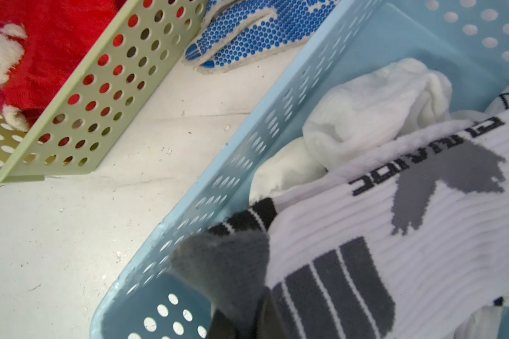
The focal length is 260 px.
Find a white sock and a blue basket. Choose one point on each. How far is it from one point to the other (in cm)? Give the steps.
White sock: at (391, 102), depth: about 14.6 cm
Blue basket: at (466, 30), depth: about 18.0 cm
Offset in the image plane: about 8.8 cm
Depth offset = 18.0 - 14.6 = 3.4 cm
Total distance = sqrt(offset in the image plane^2 + depth offset^2) = sqrt(8.8^2 + 3.4^2) = 9.4 cm
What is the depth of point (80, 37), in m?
0.191
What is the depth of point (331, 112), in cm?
16.7
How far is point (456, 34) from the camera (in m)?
0.186
